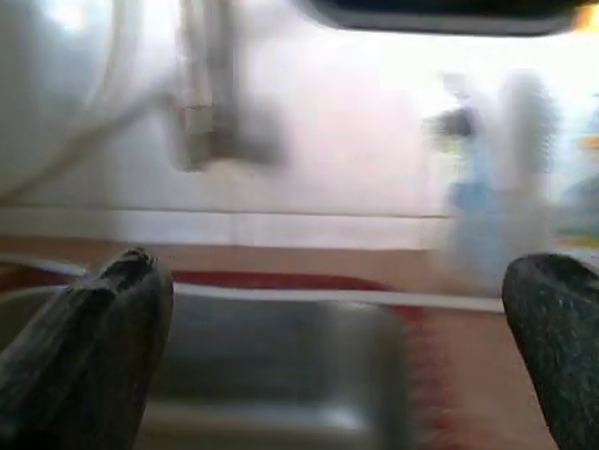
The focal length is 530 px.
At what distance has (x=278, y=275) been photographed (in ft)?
1.577

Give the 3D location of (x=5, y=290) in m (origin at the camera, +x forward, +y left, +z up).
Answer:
(0.474, 0.268, -0.059)

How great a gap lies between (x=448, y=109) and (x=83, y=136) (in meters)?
0.354

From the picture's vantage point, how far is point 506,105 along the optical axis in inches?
18.14

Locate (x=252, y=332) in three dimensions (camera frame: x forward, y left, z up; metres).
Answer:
(0.473, 0.043, -0.097)

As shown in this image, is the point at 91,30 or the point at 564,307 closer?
the point at 564,307

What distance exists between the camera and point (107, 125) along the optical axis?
0.513 meters

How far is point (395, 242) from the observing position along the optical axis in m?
0.522

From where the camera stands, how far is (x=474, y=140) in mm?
365

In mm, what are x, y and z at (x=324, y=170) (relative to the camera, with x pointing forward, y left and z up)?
(507, -24, 53)

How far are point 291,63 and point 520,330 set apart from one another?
16.44 inches

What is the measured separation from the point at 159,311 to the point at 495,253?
352 millimetres

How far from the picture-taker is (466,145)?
36.8 centimetres

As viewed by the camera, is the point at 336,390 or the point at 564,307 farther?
the point at 336,390

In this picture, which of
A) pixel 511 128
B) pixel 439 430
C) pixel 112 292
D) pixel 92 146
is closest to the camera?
pixel 112 292

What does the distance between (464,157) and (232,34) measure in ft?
0.774

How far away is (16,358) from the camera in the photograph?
6.2 cm

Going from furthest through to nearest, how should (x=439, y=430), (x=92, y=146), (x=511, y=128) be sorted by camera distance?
(x=92, y=146)
(x=511, y=128)
(x=439, y=430)

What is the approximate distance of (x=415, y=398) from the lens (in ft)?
1.090

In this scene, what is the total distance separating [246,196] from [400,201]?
0.497 ft

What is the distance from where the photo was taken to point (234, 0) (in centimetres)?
46.2
